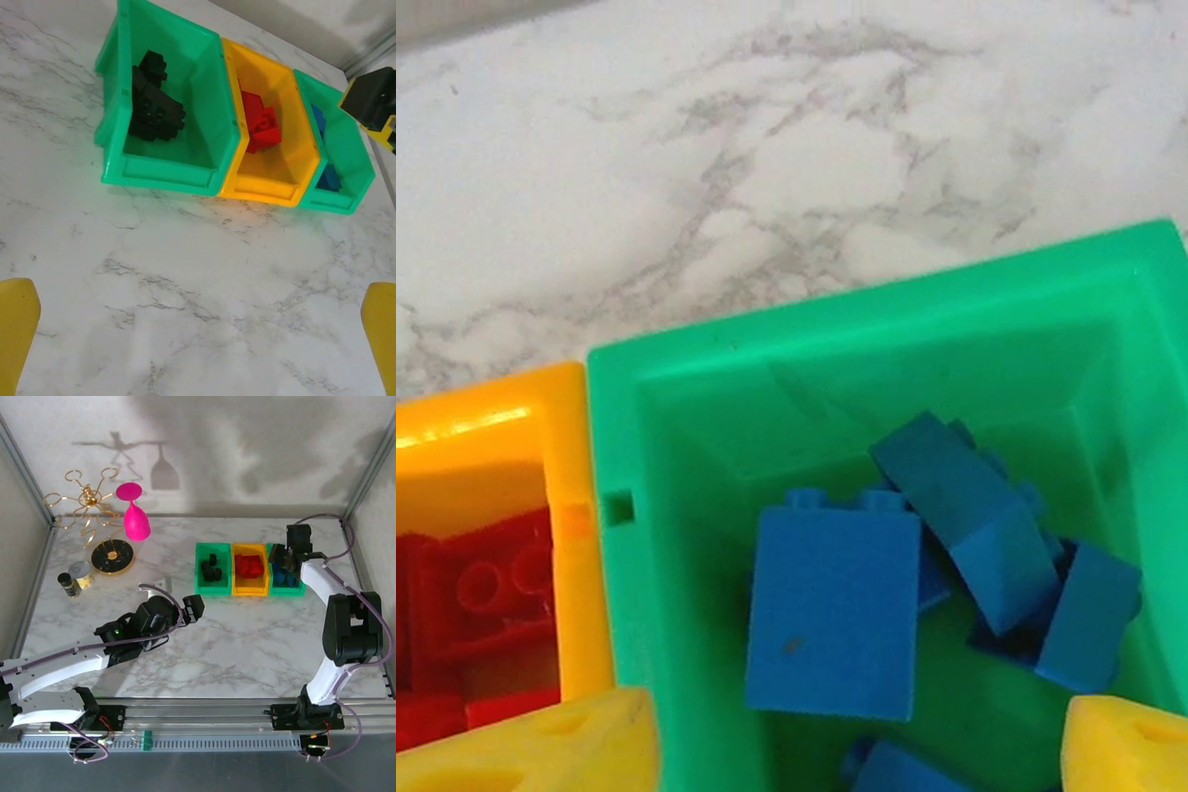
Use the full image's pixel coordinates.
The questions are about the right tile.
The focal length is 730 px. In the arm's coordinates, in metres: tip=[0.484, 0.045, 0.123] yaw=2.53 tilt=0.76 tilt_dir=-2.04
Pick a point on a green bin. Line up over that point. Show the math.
Green bin: at (820, 398)
Going straight down, the gripper lands at: (892, 720)
Gap right in the image ≈ -0.017 m
Gap up in the image ≈ 0.070 m
Image right, in the arm's axes = (cos(yaw), sin(yaw)) = (cos(2.53), sin(2.53)) = (-0.819, 0.574)
Image up, in the arm's axes = (-sin(yaw), cos(yaw)) = (-0.574, -0.819)
Move = gap right × image right + gap up × image up = -0.017 × (-0.819, 0.574) + 0.070 × (-0.574, -0.819) = (-0.026, -0.067) m
Target = tip + move = (0.484, 0.045) + (-0.026, -0.067) = (0.458, -0.022) m
Length of the move = √((-0.026)² + (-0.067)²) = 0.072 m
Lined up already (within 0.02 m)? 0.072 ≥ 0.02, so no
